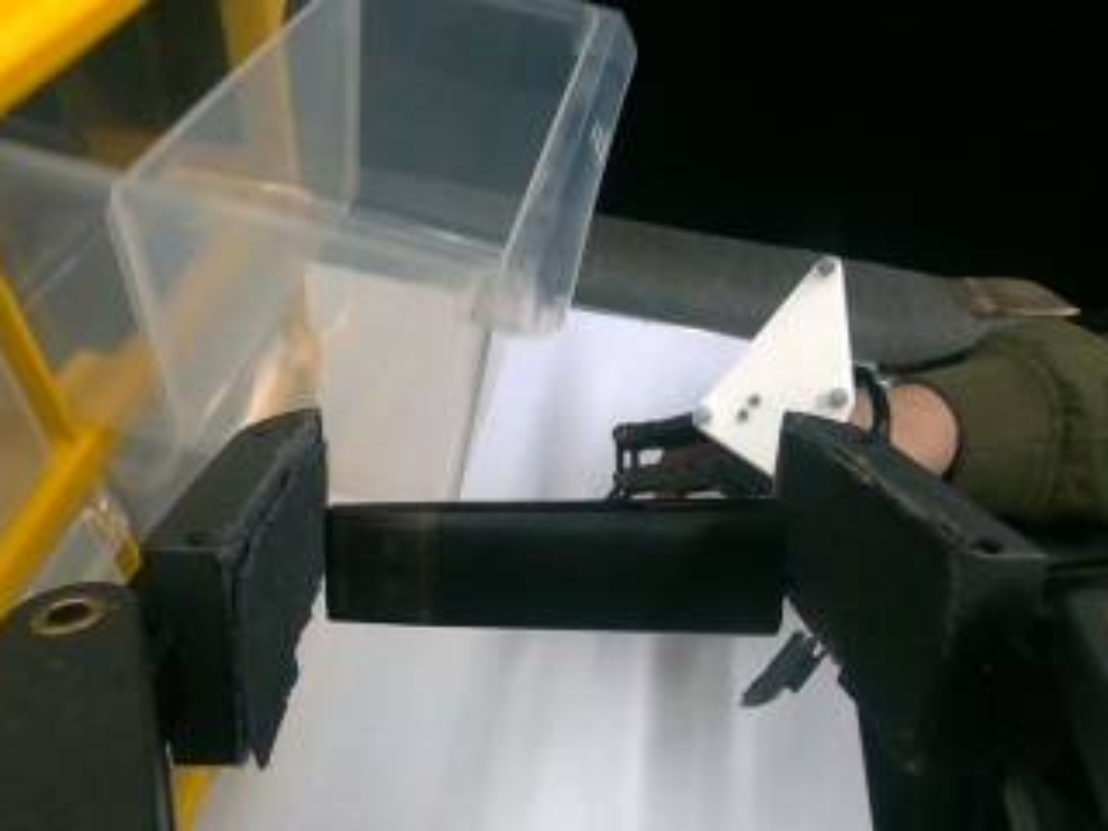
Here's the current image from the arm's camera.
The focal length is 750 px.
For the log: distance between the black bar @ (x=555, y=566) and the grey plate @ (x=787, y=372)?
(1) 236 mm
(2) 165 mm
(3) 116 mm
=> 1
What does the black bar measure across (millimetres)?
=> 14 mm.
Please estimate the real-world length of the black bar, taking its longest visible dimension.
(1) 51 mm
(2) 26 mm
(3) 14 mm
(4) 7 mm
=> 1
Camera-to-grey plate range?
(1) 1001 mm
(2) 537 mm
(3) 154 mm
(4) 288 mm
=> 4
